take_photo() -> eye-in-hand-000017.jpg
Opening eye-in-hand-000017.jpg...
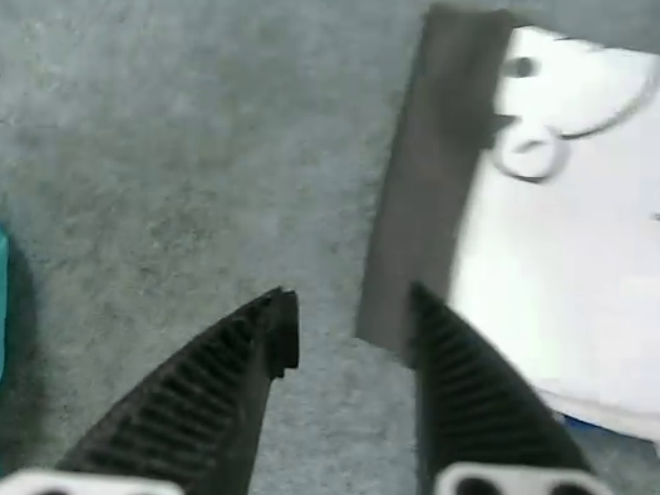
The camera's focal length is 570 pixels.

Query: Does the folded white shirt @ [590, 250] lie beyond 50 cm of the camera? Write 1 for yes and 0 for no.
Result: 0
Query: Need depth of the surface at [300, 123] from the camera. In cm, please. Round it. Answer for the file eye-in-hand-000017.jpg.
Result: The surface at [300, 123] sits about 25 cm away.
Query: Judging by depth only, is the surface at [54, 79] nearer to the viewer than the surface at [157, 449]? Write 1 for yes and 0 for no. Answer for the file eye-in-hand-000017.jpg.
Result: 0
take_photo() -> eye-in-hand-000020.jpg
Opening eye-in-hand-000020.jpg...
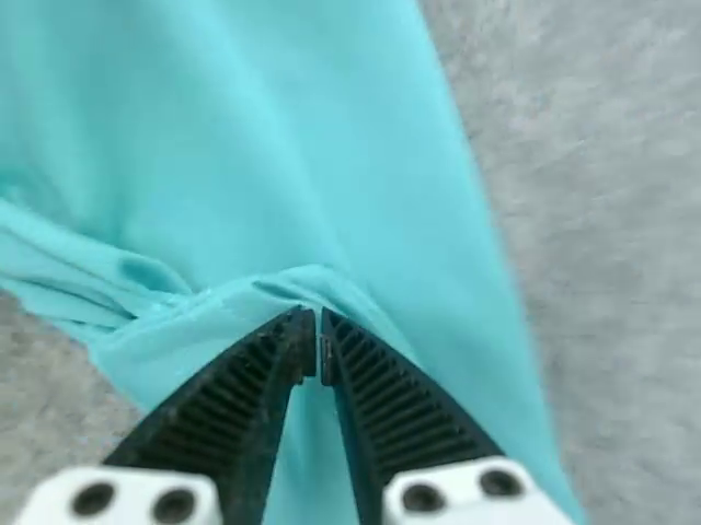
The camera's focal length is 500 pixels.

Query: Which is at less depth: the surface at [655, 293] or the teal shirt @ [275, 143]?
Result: It's the teal shirt @ [275, 143].
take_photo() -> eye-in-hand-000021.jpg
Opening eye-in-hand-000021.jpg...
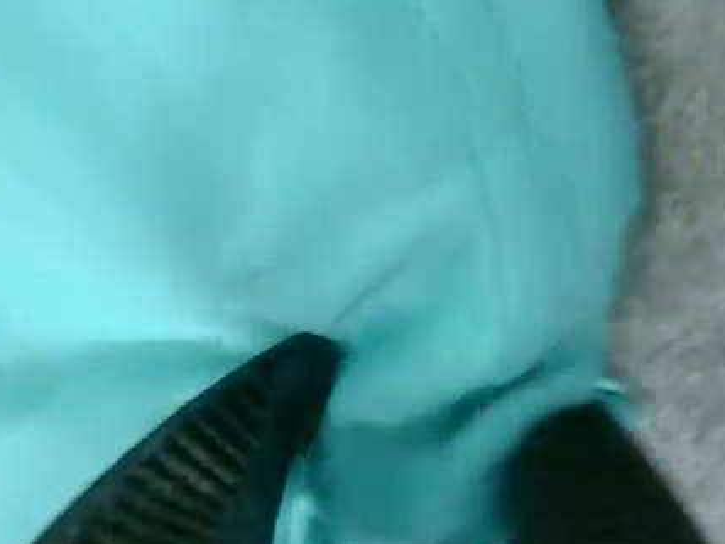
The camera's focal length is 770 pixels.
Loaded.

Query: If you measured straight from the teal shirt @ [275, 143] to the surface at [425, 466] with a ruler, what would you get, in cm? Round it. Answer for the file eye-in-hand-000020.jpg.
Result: About 9 cm apart.
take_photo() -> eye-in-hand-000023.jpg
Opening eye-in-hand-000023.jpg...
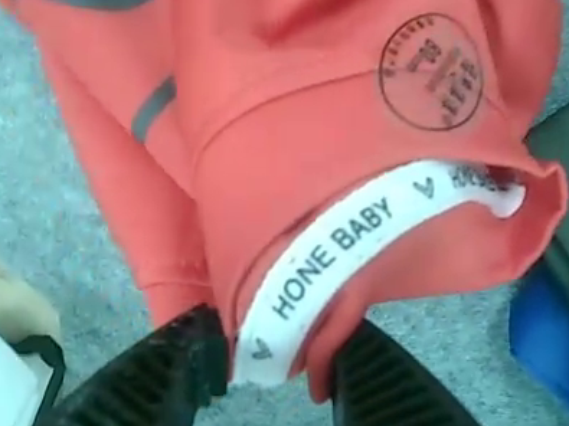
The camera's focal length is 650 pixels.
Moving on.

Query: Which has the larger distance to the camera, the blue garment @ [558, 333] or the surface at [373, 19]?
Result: My answer is the blue garment @ [558, 333].
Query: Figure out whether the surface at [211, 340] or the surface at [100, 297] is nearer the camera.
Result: Should be the surface at [211, 340].
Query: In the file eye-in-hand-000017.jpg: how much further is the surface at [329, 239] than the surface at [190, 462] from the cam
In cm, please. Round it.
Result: Close to 17 cm.
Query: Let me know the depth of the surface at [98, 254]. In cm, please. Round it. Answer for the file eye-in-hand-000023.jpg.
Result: 22 cm, roughly.
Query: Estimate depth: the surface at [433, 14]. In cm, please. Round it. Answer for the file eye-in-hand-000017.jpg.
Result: I'd estimate 25 cm.
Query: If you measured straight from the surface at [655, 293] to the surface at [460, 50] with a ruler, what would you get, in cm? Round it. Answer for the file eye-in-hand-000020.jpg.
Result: Approximately 10 cm.
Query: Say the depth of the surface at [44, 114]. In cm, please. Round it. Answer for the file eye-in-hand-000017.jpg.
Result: Around 25 cm.
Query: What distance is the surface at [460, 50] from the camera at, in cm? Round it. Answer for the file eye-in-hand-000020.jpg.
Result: Its depth is about 14 cm.
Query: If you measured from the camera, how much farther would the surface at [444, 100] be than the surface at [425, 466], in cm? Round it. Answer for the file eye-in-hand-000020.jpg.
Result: It's 5 cm farther away.
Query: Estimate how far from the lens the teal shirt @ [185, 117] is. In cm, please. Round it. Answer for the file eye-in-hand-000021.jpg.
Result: I'd say 10 cm.
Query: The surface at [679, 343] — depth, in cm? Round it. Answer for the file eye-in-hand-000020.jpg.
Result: I'd say 18 cm.
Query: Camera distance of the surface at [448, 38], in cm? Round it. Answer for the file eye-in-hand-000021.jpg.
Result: Around 9 cm.
